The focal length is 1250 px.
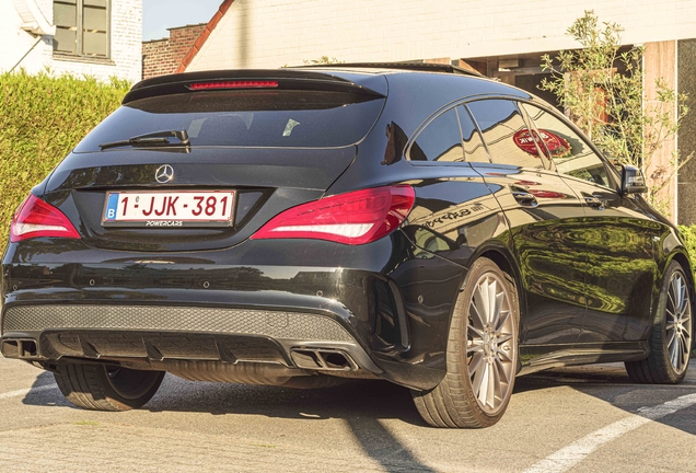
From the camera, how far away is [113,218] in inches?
215

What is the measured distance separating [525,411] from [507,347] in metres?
0.60

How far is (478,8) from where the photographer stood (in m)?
19.5

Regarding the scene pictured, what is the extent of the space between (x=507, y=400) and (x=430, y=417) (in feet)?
1.56

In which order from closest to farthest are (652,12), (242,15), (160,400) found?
1. (160,400)
2. (652,12)
3. (242,15)

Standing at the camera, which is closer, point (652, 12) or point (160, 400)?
point (160, 400)

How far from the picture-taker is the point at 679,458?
5.29m

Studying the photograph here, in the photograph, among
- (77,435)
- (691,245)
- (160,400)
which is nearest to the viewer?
(77,435)

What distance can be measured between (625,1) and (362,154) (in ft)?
43.8

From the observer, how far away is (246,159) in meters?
5.34

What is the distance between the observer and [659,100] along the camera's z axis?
16688mm

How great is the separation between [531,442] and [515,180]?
1.40m

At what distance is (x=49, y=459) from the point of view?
509 centimetres

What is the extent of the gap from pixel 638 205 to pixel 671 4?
1013 centimetres

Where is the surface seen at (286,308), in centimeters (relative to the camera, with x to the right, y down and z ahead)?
(-25, 29, 509)

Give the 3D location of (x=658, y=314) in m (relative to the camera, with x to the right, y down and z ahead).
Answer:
(1.96, 0.49, 7.88)

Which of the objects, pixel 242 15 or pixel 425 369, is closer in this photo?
pixel 425 369

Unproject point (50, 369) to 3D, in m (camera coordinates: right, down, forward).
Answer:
(-1.49, 0.67, 6.29)

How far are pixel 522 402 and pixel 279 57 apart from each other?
1595cm

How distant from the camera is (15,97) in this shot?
16188 millimetres

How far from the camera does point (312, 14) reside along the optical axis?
21641mm

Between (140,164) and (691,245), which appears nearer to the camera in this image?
(140,164)

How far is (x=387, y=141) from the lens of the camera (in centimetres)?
544
